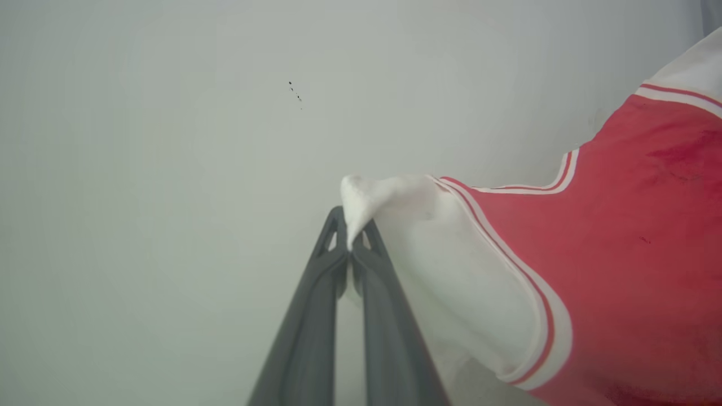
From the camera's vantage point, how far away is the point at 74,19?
0.998ft
